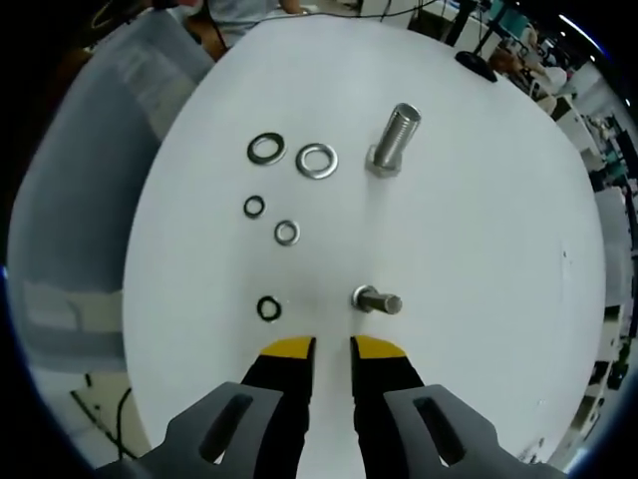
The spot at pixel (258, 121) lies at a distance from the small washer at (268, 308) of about seventeen centimetres.
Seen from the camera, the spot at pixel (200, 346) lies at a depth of thirteen centimetres.
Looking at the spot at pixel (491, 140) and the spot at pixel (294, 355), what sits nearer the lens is the spot at pixel (294, 355).
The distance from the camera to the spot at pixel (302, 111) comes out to eighteen centimetres.
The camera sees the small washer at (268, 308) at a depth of fourteen centimetres.
